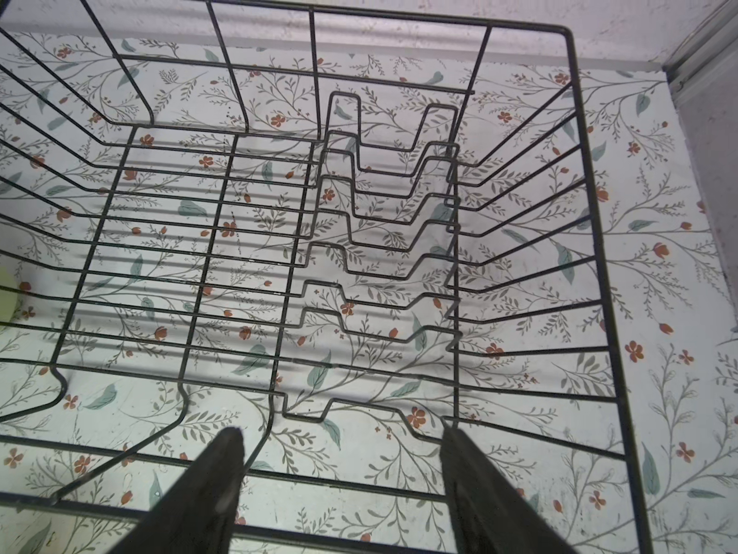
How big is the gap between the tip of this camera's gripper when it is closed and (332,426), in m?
0.185

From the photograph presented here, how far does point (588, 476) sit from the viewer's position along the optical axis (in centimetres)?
27.5

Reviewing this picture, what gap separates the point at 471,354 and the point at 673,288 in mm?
212

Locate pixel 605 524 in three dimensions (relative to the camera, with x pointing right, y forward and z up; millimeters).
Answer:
(186, 267, -183)

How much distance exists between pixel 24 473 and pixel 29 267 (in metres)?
0.173

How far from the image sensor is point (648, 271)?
1.083 feet

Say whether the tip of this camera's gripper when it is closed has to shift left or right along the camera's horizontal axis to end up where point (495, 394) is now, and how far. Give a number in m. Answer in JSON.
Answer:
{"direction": "right", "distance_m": 0.117}

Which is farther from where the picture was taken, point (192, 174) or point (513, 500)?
point (192, 174)

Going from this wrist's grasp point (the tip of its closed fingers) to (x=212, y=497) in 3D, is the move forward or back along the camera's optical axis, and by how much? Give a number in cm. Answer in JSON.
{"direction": "back", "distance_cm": 2.3}

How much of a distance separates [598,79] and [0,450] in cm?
70.4

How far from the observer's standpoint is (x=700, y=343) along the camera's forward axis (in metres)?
0.315

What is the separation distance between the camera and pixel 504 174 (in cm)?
34.8

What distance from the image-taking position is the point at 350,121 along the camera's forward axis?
351 mm

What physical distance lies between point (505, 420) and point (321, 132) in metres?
0.324

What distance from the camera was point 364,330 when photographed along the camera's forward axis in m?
0.289

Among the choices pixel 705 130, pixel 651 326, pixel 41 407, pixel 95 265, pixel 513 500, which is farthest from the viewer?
pixel 705 130

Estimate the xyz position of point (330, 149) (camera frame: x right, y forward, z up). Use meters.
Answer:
(-0.044, 0.337, 0.131)

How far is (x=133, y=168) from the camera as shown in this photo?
12.32 inches

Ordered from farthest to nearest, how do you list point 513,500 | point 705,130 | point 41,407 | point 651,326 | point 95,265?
point 705,130, point 651,326, point 95,265, point 41,407, point 513,500

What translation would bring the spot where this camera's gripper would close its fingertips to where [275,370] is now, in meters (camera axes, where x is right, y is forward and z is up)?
(-0.076, 0.176, -0.028)

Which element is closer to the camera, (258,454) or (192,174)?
(258,454)

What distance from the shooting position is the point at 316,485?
253mm

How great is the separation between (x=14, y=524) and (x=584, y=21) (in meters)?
0.741

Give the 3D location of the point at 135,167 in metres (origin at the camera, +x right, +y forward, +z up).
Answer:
(-0.255, 0.313, 0.111)

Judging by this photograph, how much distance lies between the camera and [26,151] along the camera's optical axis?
12.10 inches

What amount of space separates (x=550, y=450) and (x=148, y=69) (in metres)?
0.566

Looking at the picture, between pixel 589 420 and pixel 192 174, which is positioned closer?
pixel 589 420
